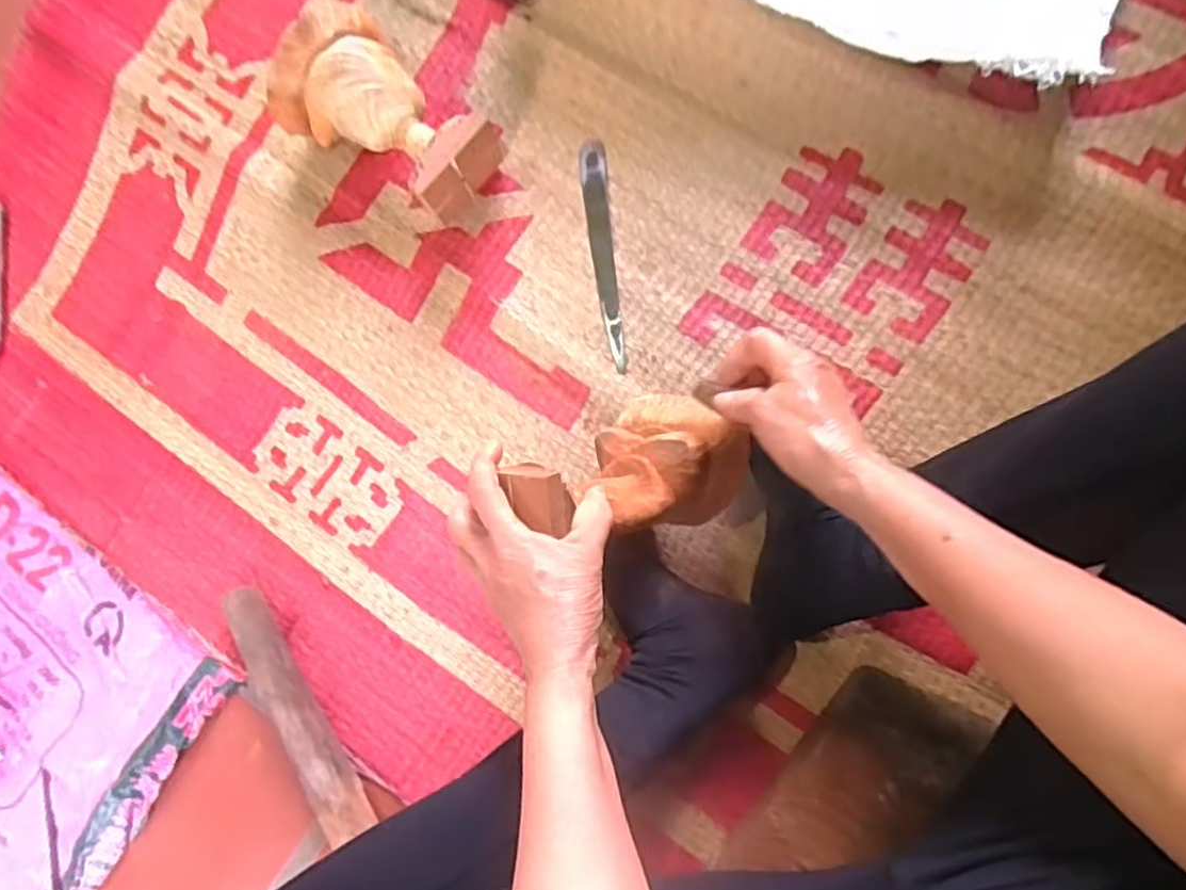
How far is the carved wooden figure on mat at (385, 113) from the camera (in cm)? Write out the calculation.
Edge pixels: (278, 44), (496, 171)
Real size ≈ 20.8 cm
Apparent size = √((496 - 278)² + (171 - 44)²) = 252 px
Focal length ≈ 750 px
Distance = focal length · real size / apparent size = 750 · 20.8 / 252 = 61.9 cm
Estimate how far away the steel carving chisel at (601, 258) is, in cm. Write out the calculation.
Edge pixels: (592, 141), (615, 371)
Real size ≈ 19.6 cm
Apparent size = √((615 - 592)² + (371 - 141)²) = 231 px
Distance = focal length · real size / apparent size = 750 · 19.6 / 231 = 63.6 cm
